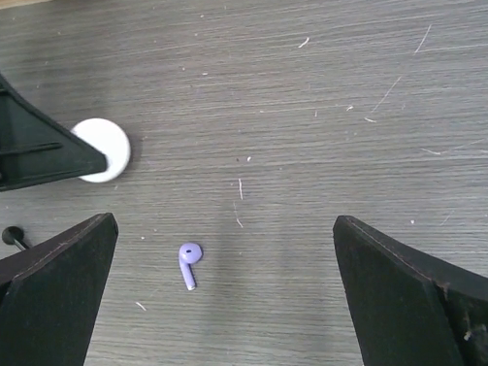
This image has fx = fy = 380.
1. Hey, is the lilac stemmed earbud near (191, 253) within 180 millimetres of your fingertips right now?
yes
